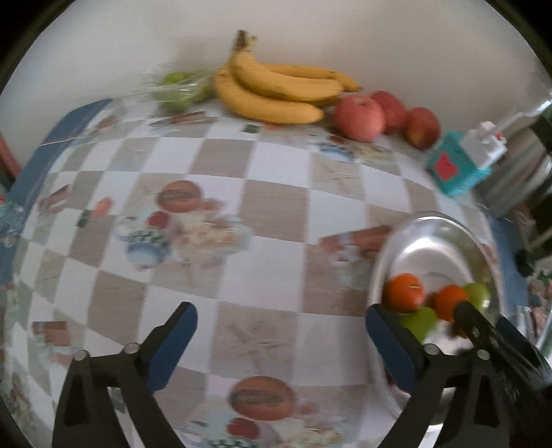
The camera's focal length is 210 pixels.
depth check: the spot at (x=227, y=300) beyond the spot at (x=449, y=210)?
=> Nope
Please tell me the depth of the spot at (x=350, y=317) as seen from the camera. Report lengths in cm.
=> The spot at (x=350, y=317) has a depth from the camera of 16.4 cm.
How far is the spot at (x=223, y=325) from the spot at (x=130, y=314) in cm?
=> The spot at (x=223, y=325) and the spot at (x=130, y=314) are 8.4 cm apart.
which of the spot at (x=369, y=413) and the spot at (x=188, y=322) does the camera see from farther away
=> Checking the spot at (x=369, y=413) against the spot at (x=188, y=322), the farther from the camera turns out to be the spot at (x=369, y=413).
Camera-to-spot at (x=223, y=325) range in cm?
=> The range from the camera to the spot at (x=223, y=325) is 15.1 cm.
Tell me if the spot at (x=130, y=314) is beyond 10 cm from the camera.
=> Yep
